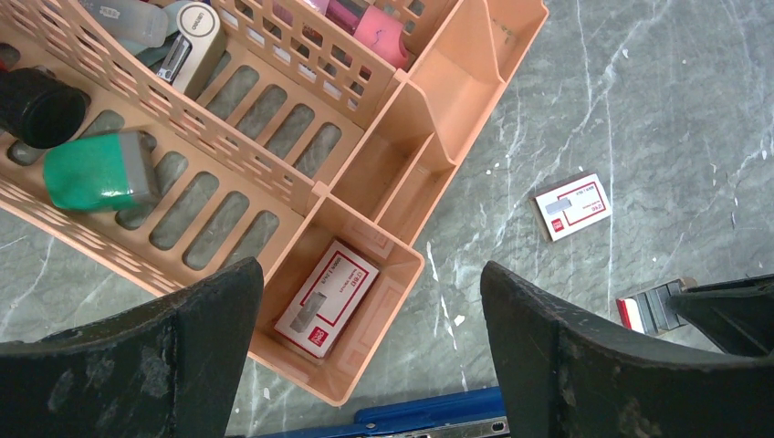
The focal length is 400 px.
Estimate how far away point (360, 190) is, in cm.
28.7
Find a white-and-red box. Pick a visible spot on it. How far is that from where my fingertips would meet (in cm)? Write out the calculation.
Where the fingertips would meet: pixel (369, 267), depth ≈ 14.9 cm
White-and-red box: pixel (315, 317), depth ≈ 25.4 cm
Forward = object depth - fingertip depth = 25.4 - 14.9 = 10.5 cm
Right of the fingertips ≈ -3.9 cm
Down from the fingertips ≈ 4.4 cm
Straight-line distance = √(forward² + right² + down²) = √(10.5² + (-3.9)² + 4.4²) = 12.0 cm
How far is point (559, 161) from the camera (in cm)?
34.5
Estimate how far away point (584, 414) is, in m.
0.07
